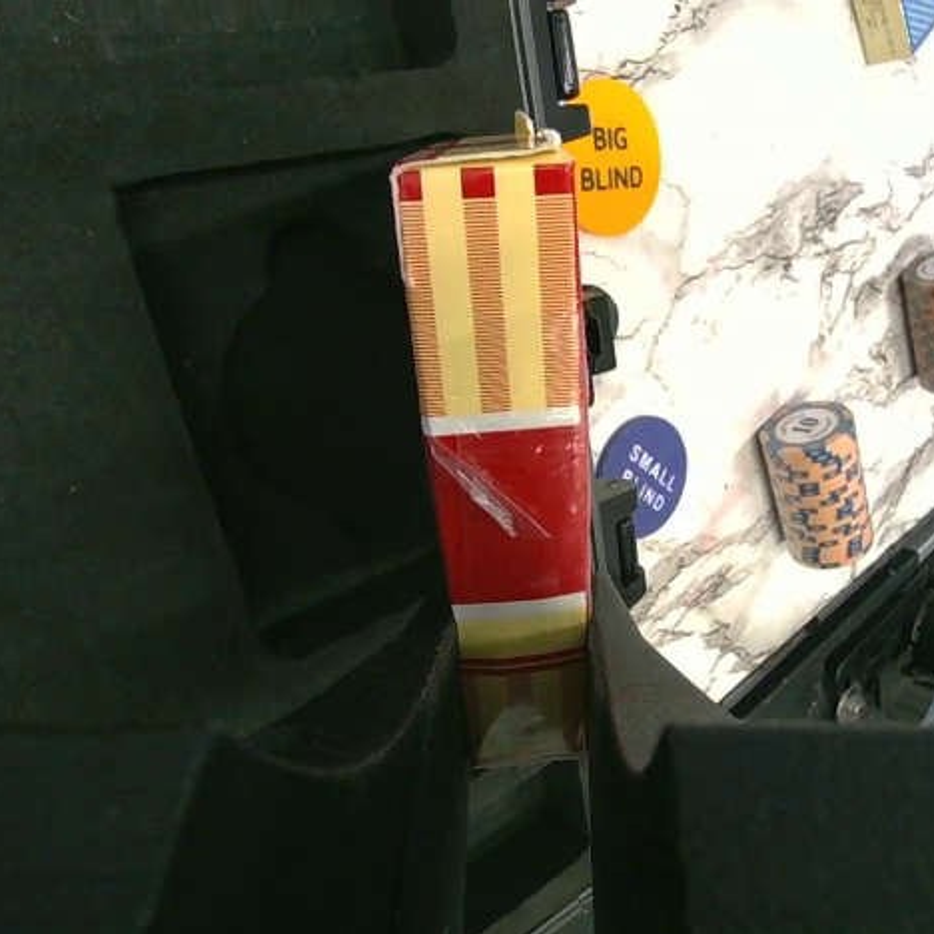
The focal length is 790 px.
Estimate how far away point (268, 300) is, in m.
0.152
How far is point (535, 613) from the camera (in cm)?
11.3
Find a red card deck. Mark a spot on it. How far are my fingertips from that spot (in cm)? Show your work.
Where the fingertips would meet: pixel (533, 588), depth ~ 14.9 cm
Red card deck: pixel (503, 400), depth ~ 9.9 cm
Forward = object depth - fingertip depth = 9.9 - 14.9 = -5.0 cm
Right of the fingertips ~ -0.2 cm
Down from the fingertips ~ -3.0 cm
Straight-line distance = sqrt(forward**2 + right**2 + down**2) = sqrt((-5.0)**2 + (-0.2)**2 + (-3.0)**2) = 5.8 cm
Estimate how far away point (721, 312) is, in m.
0.317
